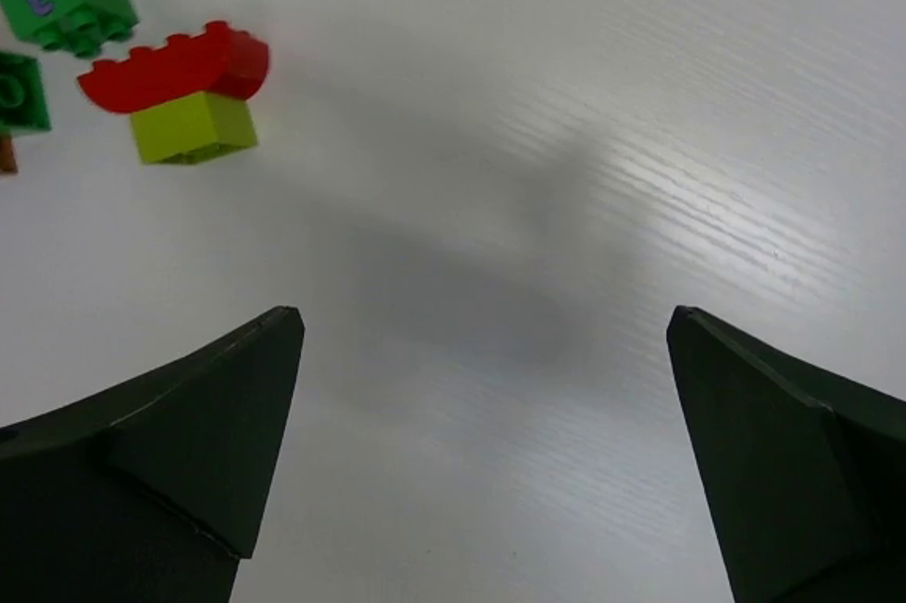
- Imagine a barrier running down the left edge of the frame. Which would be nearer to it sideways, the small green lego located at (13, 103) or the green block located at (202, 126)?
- The small green lego.
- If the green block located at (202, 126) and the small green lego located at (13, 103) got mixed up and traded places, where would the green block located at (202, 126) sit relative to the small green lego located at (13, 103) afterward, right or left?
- Left.
